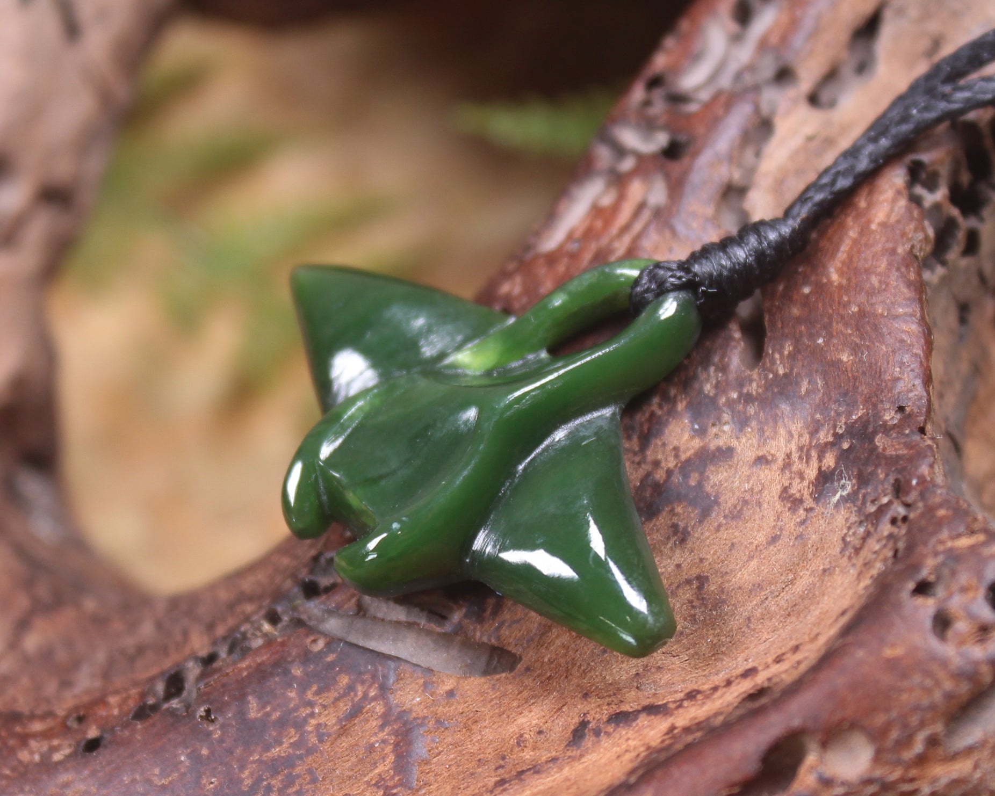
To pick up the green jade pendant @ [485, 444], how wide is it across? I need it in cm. 3 centimeters
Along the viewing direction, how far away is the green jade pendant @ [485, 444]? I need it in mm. 92 millimeters
